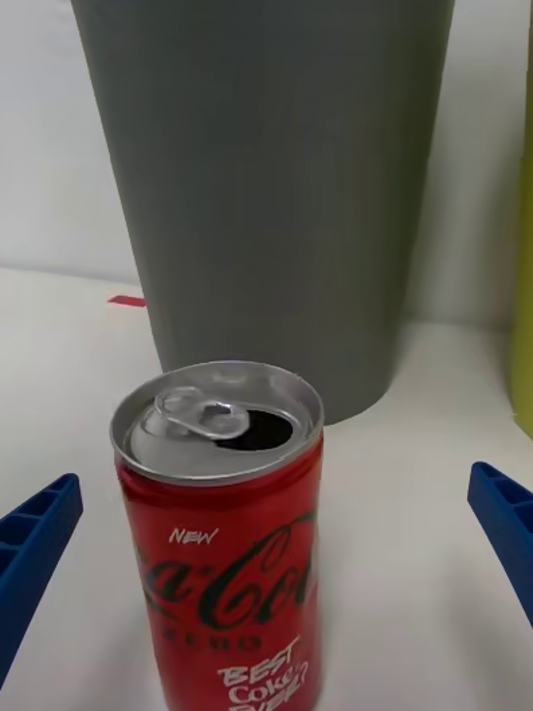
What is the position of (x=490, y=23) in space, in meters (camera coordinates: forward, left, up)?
(0.316, -0.141, 0.209)

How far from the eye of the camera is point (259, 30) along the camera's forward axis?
0.194 meters

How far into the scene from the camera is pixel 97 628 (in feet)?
0.649

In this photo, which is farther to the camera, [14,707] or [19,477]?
[19,477]

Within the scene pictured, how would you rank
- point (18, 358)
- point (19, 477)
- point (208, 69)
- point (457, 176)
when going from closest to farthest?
1. point (208, 69)
2. point (19, 477)
3. point (457, 176)
4. point (18, 358)

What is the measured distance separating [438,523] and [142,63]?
0.233 m

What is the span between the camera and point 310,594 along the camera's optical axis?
14.1 cm

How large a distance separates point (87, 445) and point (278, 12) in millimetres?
234

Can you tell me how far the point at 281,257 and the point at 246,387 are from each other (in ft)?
0.389

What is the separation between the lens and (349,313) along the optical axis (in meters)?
0.274

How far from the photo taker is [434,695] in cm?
17.0

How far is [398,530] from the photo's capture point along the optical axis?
23.2cm

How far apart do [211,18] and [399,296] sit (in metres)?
0.178

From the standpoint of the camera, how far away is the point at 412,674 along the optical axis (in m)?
0.176

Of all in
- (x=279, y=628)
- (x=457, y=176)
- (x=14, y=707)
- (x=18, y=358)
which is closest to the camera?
(x=279, y=628)

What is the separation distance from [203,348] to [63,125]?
1.091 ft

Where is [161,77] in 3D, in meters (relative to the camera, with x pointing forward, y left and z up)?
(0.211, 0.043, 0.115)

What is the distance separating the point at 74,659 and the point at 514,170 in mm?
371

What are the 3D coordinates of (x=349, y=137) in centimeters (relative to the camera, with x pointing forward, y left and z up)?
(22.5, -3.6, 9.5)

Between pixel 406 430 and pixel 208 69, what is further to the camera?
pixel 406 430

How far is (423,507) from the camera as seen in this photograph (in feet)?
0.796

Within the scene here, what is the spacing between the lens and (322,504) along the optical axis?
24.8cm
